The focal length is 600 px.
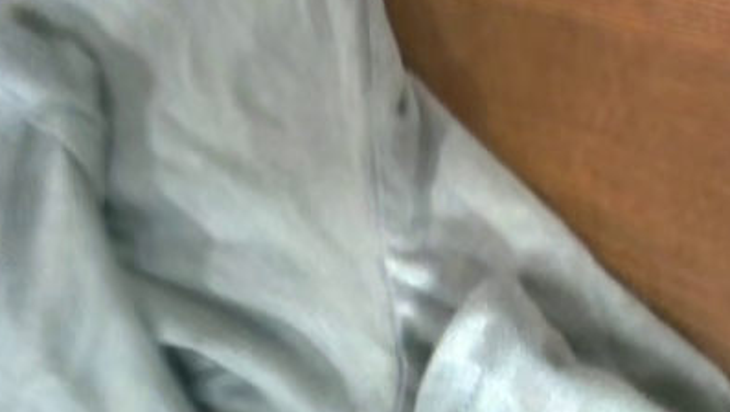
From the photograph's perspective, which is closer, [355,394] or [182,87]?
[355,394]

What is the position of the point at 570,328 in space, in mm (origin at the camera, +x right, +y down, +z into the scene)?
(60, 36, 167)

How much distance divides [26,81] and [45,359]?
85 mm

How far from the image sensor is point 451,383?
6.13 inches

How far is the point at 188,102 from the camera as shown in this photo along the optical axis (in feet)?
0.664

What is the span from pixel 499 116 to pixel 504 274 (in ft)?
0.171

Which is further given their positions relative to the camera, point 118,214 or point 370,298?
point 118,214

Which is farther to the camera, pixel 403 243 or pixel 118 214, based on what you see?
pixel 118 214

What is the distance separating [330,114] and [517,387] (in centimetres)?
9.7

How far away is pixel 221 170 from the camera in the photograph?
0.196 meters

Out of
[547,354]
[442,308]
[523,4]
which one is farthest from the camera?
[523,4]

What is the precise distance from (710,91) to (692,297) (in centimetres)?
6.3

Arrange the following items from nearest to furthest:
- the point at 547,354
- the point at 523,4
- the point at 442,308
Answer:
the point at 547,354 → the point at 442,308 → the point at 523,4

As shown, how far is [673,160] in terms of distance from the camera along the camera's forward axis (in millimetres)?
175

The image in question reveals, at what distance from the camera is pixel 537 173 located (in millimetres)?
184

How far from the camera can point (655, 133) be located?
0.177 metres

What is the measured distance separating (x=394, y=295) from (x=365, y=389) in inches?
1.16

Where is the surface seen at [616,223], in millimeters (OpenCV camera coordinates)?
(78, 5, 177)

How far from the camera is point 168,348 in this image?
0.613 feet

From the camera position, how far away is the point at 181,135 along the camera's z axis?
0.202 metres

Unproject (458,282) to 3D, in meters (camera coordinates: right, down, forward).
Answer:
(0.028, 0.022, 0.171)

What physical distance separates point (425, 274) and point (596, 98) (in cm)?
7.7

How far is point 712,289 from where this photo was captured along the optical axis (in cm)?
16.9
